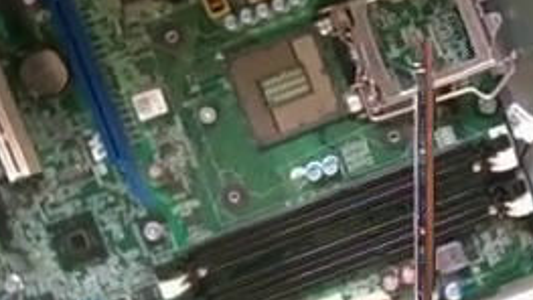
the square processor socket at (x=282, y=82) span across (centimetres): 4
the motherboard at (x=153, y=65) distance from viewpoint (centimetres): 35
